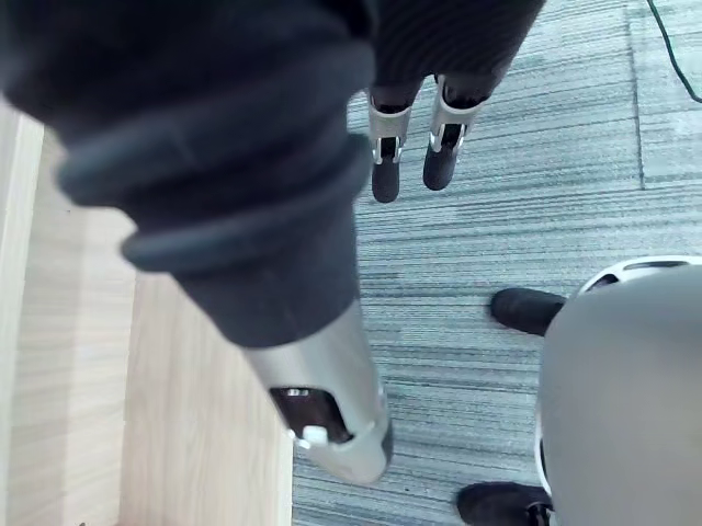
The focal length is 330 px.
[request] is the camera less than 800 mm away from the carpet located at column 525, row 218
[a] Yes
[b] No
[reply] [a]
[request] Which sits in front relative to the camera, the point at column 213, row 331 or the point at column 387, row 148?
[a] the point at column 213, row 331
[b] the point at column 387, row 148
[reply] [b]
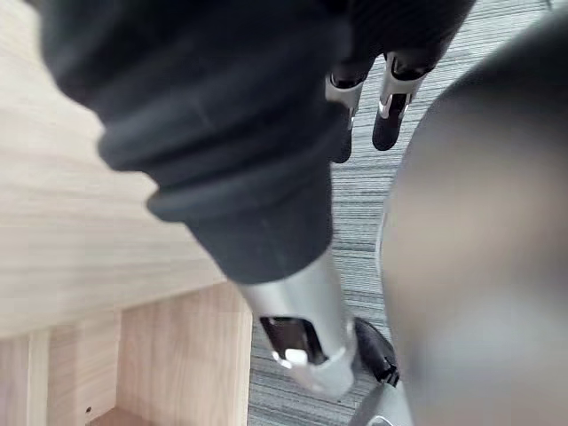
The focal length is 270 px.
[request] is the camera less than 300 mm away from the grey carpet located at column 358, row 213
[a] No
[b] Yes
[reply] [a]
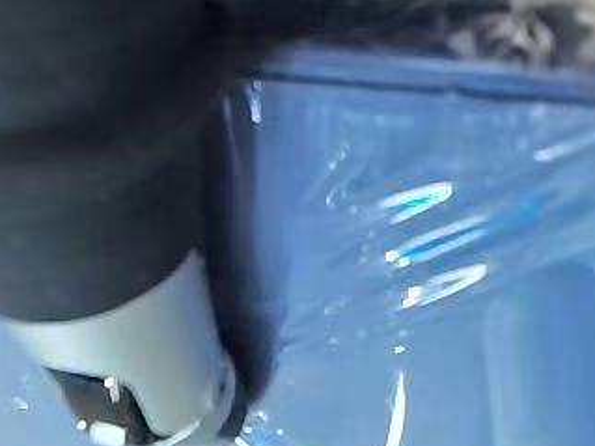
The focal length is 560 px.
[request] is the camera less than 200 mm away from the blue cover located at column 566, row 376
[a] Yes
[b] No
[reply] [a]
